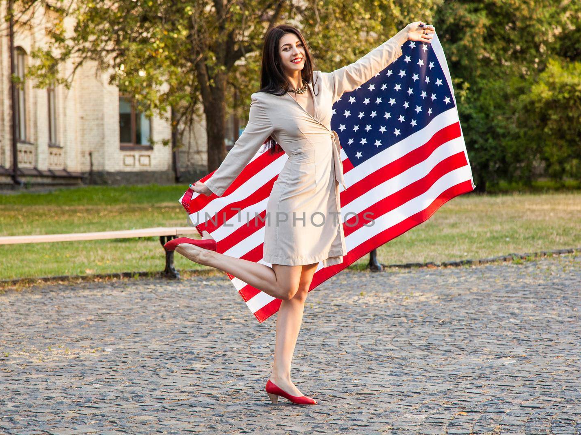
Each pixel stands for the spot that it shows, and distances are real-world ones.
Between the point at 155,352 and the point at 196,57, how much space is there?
14888 mm

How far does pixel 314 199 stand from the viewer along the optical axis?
423cm

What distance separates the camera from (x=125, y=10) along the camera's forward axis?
716 inches

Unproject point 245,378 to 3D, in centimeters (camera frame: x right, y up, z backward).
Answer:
(-29, -103, -498)

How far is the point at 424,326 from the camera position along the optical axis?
6.63 meters

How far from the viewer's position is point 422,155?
5561 mm

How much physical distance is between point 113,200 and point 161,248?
13.6 metres

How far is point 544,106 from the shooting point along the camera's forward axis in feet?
89.5

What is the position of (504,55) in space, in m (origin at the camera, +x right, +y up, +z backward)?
(8.57, 6.52, -31.53)

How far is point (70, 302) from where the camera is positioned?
26.7ft

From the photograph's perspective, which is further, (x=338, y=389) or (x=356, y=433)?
(x=338, y=389)

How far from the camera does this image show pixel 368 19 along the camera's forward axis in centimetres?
1879

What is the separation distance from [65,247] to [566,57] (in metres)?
26.1

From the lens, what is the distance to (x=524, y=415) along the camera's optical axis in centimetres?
406

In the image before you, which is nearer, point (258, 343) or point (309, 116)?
point (309, 116)

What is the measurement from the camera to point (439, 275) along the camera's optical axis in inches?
380

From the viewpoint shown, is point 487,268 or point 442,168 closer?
point 442,168

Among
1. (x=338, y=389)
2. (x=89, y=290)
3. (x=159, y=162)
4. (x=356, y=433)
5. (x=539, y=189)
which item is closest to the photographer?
(x=356, y=433)

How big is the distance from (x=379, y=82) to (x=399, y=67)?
173mm

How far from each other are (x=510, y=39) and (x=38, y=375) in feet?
96.9

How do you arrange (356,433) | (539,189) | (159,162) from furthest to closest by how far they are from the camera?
1. (159,162)
2. (539,189)
3. (356,433)

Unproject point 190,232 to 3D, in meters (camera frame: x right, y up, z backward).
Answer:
(-1.27, -0.19, -9.88)

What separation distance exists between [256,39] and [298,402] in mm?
16613
